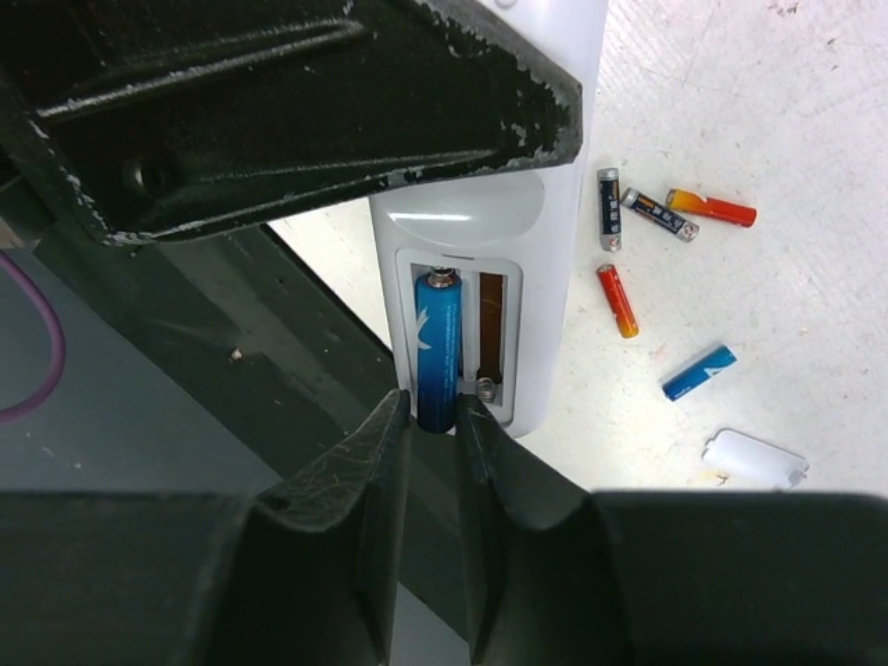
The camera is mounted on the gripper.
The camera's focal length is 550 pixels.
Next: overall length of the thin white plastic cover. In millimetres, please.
Maybe 64 millimeters.
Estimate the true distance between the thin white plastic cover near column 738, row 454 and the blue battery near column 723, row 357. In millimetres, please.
They're about 73 millimeters apart.
